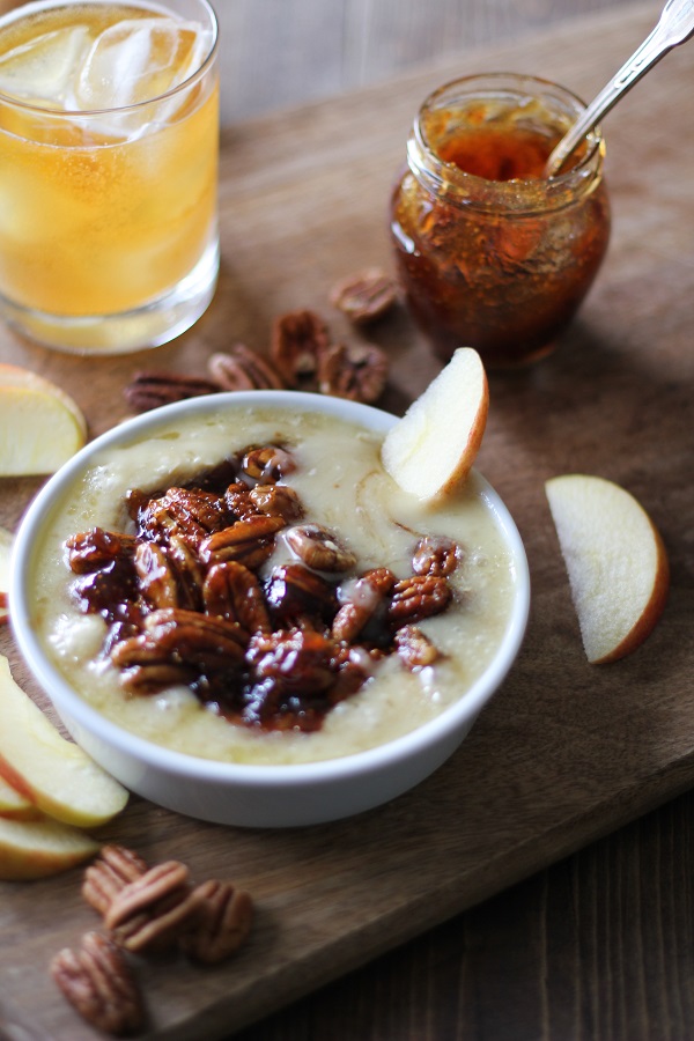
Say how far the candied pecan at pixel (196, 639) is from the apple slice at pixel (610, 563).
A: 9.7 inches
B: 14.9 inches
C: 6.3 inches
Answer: C
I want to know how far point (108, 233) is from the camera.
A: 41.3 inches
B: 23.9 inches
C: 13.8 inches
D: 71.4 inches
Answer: B
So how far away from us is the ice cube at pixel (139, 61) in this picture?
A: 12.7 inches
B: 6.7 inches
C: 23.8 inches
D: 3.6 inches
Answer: C
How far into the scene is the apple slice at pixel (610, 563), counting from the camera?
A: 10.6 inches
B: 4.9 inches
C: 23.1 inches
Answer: C
